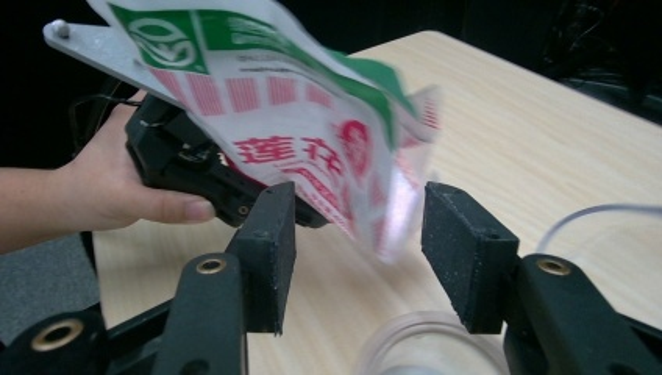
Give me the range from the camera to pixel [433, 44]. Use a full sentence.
The estimated depth of pixel [433, 44] from the camera is 58.1 cm.
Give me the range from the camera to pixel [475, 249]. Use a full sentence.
The estimated depth of pixel [475, 249] from the camera is 7.2 cm.
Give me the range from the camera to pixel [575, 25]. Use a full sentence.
The estimated depth of pixel [575, 25] from the camera is 156.8 cm.
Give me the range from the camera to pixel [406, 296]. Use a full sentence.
The estimated depth of pixel [406, 296] from the camera is 26.9 cm.
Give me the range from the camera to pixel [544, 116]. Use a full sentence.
The estimated depth of pixel [544, 116] from the camera is 42.1 cm.
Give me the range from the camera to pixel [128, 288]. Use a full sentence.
The estimated depth of pixel [128, 288] from the camera is 28.9 cm.
